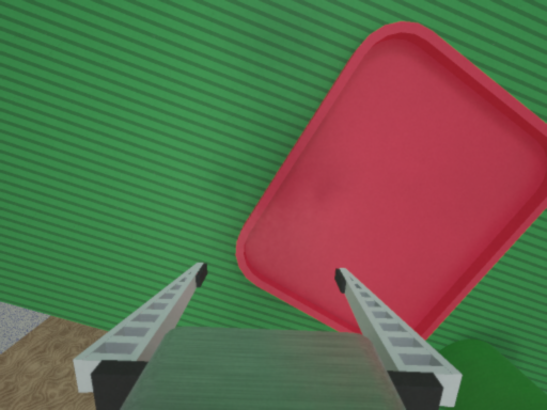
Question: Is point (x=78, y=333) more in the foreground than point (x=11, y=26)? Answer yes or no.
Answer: No

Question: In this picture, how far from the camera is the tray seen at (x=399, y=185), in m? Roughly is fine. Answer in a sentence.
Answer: The camera is 0.23 metres from the tray seen at (x=399, y=185).

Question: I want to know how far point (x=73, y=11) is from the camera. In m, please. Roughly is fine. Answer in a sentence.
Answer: Its depth is about 0.20 metres.

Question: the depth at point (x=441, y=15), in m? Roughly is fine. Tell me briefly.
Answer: 0.20 metres.

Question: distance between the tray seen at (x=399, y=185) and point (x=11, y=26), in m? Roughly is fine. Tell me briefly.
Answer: Best guess: 0.36 metres.

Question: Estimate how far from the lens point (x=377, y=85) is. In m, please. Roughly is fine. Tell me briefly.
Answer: About 0.21 metres from the camera.

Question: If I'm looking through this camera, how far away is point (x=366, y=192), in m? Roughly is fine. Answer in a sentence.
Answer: The camera is 0.23 metres from point (x=366, y=192).

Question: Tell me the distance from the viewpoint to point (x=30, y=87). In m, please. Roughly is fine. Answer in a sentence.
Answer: Point (x=30, y=87) sits about 0.21 metres away.

